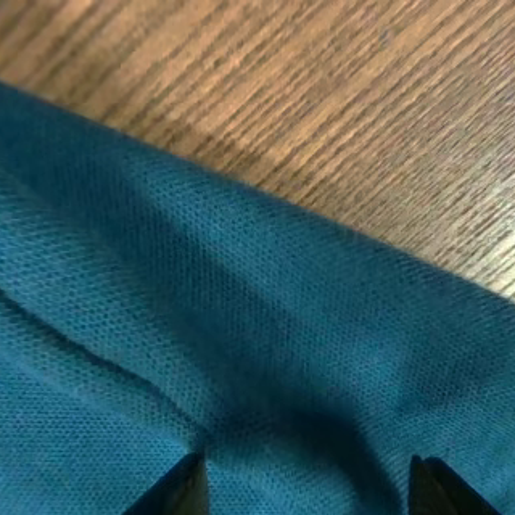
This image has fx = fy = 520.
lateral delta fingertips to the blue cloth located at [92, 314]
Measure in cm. 4.1 left
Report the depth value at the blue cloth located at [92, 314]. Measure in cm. 9.3
